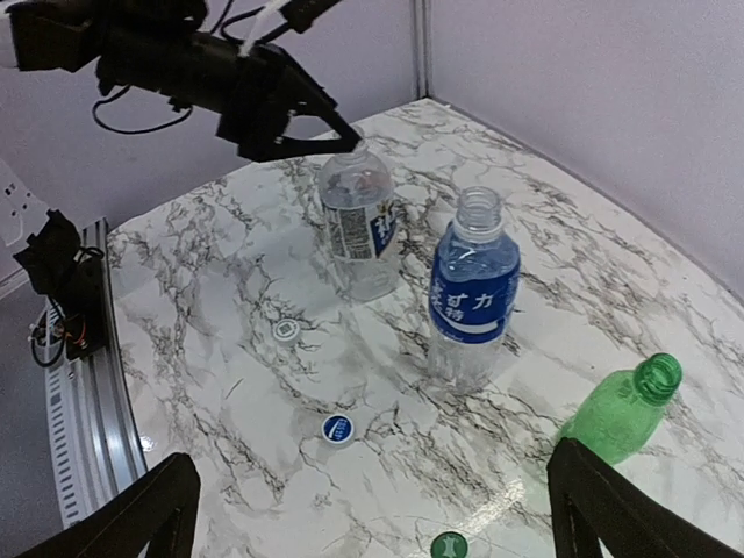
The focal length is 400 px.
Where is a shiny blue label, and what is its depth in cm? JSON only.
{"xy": [471, 310], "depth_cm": 25.7}
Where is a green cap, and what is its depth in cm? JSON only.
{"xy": [450, 541], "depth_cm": 26.4}
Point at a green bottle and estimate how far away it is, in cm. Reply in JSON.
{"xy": [619, 417], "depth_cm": 21.5}
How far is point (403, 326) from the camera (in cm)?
42.5
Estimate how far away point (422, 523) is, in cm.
28.6
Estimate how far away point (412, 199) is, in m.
0.570
